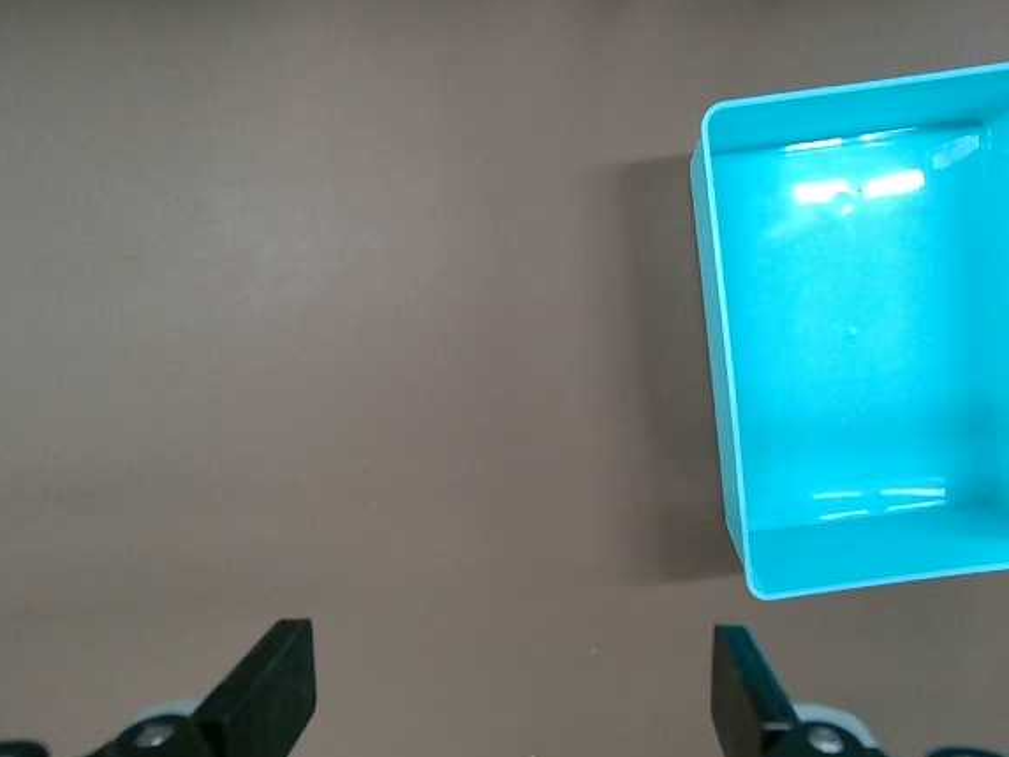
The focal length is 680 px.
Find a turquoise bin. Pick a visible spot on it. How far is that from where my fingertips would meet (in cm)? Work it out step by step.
Where the fingertips would meet: at (519, 639), depth ~ 16.4 cm
Turquoise bin: at (900, 319), depth ~ 52.5 cm
Forward = object depth - fingertip depth = 52.5 - 16.4 = 36.1 cm
Right of the fingertips ~ 27.1 cm
Down from the fingertips ~ -11.6 cm
Total distance = sqrt(forward**2 + right**2 + down**2) = sqrt(36.1**2 + 27.1**2 + (-11.6)**2) = 46.6 cm
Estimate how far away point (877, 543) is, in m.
0.497
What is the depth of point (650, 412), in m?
0.537
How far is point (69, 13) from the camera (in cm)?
49.9
